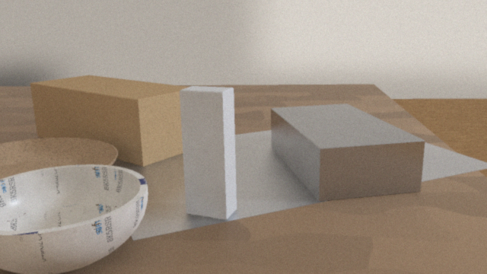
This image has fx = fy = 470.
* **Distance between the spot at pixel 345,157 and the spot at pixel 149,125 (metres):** 0.225
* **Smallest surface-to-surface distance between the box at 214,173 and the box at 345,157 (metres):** 0.075
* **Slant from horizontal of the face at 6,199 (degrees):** 74
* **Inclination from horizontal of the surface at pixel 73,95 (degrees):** 90
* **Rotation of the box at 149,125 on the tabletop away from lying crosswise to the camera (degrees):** 39
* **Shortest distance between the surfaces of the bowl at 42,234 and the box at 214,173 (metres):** 0.037
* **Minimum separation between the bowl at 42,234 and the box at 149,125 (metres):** 0.121
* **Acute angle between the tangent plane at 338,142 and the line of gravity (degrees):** 89
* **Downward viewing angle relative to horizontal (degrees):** 15
